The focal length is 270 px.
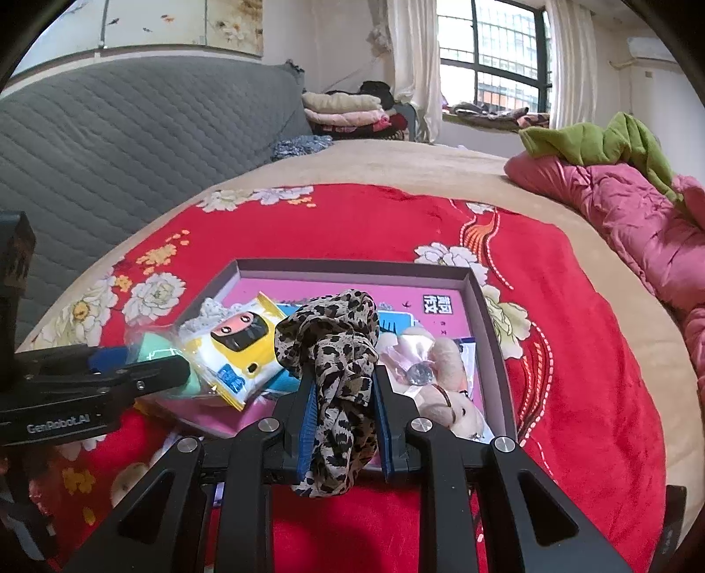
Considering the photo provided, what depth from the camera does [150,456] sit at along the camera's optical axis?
15.0cm

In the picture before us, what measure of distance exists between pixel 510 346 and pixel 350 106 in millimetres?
1738

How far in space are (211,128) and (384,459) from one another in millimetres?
1073

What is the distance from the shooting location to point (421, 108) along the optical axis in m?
1.91

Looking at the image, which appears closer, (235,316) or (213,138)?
(235,316)

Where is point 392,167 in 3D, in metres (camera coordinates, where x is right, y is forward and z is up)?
(0.150, 0.823, 0.451)

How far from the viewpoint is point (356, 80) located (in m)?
1.92

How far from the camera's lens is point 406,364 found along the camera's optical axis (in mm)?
168

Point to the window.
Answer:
(494, 57)

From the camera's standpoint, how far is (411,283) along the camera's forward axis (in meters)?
0.31

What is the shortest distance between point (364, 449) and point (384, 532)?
7.6 cm

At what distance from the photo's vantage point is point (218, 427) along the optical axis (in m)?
0.18

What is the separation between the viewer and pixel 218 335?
0.20 meters

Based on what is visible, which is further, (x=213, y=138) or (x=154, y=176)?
(x=213, y=138)

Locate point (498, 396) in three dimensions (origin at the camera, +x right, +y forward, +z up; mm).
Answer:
(112, 171, -70)

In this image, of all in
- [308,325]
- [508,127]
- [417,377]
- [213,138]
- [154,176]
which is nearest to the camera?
[308,325]

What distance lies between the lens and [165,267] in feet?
1.20

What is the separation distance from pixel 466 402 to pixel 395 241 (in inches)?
11.72
